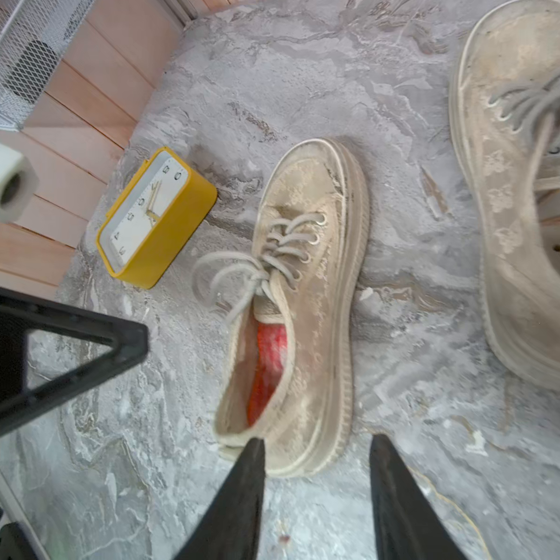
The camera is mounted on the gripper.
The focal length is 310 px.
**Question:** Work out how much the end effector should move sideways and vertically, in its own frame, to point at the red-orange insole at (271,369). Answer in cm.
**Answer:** It's 3.4 centimeters left and 6.0 centimeters down.

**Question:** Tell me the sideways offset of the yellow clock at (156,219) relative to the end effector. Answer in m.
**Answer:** 0.194 meters left, more or less.

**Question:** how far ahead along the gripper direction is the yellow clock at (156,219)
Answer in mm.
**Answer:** 291 millimeters.

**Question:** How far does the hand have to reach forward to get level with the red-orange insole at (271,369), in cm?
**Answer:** About 10.1 centimeters, forward only.

